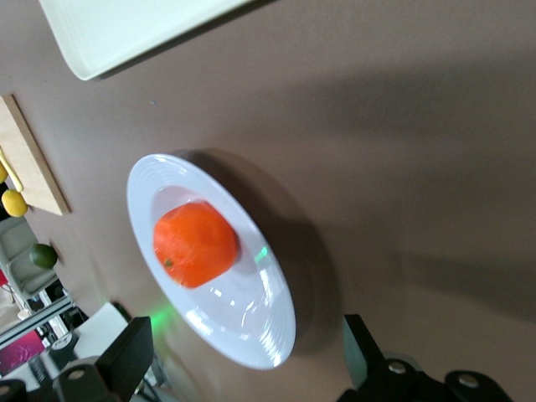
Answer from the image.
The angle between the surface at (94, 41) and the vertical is 87°.
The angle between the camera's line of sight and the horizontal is 41°.
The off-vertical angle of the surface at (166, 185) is 68°.
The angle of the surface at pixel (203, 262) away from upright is 26°.
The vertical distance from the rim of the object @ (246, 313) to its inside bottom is 2 cm.
